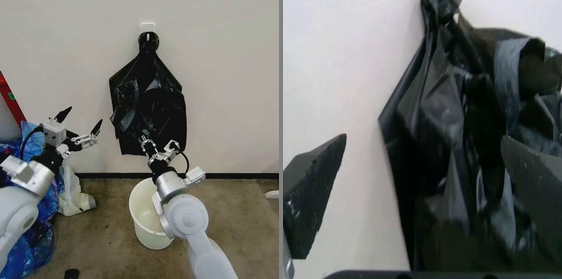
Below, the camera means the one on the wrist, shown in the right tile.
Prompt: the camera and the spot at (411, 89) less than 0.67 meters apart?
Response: Yes

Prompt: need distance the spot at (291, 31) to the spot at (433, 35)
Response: Around 0.240 meters

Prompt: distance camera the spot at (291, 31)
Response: Around 0.302 meters

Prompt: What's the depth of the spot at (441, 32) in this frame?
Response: Around 0.357 meters

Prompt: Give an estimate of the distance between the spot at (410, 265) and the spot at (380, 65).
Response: Around 0.309 meters

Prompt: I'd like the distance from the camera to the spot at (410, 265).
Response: Around 0.409 meters

